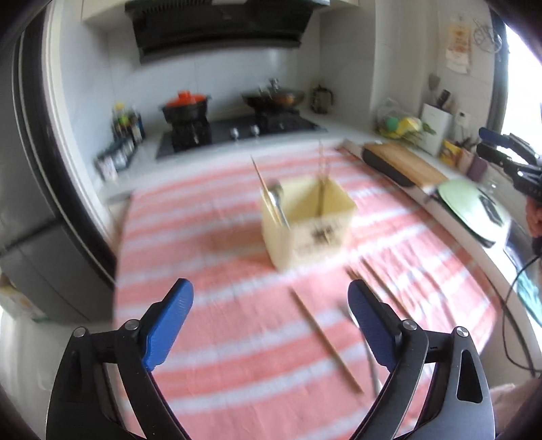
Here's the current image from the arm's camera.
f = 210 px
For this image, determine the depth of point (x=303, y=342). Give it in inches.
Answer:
11.6
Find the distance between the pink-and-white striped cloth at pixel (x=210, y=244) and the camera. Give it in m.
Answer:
0.448
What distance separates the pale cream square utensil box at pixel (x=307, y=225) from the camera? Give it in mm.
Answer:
319
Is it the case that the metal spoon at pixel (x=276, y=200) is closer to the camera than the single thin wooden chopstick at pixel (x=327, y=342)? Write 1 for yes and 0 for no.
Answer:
0
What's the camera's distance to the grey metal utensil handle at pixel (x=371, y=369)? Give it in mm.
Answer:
245
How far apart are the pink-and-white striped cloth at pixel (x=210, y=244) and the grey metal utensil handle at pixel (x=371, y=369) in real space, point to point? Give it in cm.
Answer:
40.3
